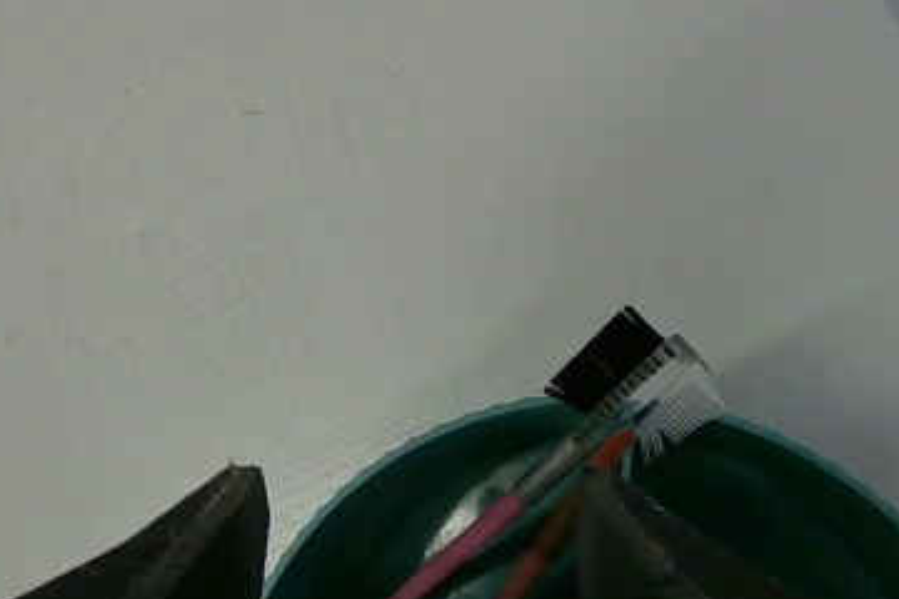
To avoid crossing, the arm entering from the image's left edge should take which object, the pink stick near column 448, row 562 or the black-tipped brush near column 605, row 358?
The pink stick
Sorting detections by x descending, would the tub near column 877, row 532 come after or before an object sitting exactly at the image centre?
Before
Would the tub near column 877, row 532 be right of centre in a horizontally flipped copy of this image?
No
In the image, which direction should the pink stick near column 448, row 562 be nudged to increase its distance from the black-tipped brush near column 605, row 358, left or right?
Left
